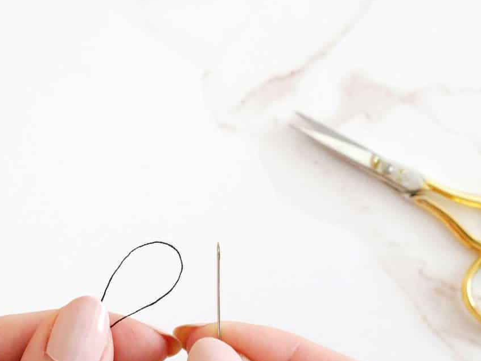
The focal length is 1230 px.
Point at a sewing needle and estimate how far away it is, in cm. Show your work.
Position in the image: (218, 296)
Edge pixels: (217, 242), (218, 339)
Apparent size = sqrt((218 - 217)^2 + (339 - 242)^2) = 97 px
Physical size: about 2.5 cm
Distance = focal length * physical size / apparent size = 1230 * 2.5 / 97 = 31.7 cm
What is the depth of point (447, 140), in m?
0.366
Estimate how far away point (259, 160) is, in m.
0.366
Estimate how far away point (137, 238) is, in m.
0.362
